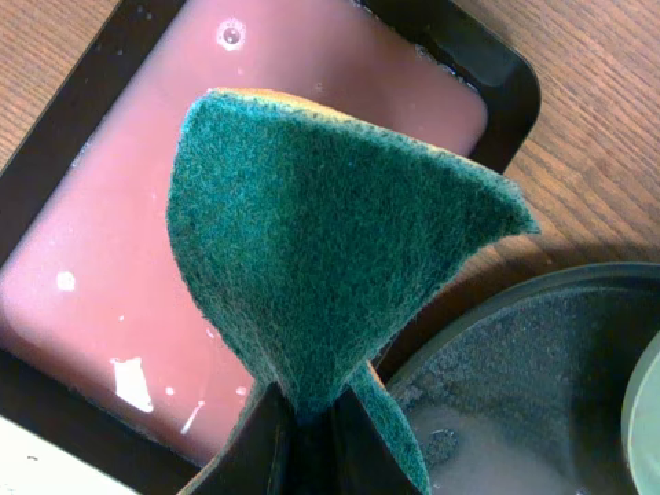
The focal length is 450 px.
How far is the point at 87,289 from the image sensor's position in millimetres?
225

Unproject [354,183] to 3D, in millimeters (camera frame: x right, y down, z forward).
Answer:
(4, -11, 79)

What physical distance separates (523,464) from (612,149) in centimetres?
19.7

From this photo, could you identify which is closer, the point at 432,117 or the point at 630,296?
the point at 432,117

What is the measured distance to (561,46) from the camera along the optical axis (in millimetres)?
269

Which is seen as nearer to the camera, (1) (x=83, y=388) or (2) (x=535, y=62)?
(1) (x=83, y=388)

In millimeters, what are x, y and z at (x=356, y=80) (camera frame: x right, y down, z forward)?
(14, -91, 245)

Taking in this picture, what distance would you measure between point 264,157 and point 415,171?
2.7cm

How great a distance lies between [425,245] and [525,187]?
0.707ft

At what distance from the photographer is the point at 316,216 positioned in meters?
0.08

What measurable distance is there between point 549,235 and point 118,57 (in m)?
0.25

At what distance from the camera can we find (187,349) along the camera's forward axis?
235mm

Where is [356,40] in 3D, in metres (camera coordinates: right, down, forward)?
(0.014, -0.113, 0.244)

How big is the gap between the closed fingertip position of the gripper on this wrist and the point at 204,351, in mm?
156

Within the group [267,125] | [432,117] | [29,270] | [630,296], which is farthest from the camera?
[630,296]

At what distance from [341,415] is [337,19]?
225mm

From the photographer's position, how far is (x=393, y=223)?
79 millimetres

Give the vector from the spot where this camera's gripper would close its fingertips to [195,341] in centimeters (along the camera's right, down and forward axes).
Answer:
(-6.6, 1.7, 14.1)

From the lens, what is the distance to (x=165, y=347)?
0.23 metres

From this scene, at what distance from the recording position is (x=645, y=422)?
270mm

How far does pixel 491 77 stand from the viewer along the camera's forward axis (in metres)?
0.24

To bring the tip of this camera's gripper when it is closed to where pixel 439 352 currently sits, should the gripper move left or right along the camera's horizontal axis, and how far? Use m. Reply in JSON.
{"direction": "right", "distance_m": 0.068}

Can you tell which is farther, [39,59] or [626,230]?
[626,230]

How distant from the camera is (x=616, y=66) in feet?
0.90

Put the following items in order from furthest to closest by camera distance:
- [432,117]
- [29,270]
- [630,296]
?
[630,296]
[432,117]
[29,270]

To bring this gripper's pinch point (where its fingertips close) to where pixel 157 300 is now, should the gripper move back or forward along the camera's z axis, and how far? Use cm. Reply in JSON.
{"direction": "forward", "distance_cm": 13.7}

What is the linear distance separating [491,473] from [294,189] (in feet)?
0.84
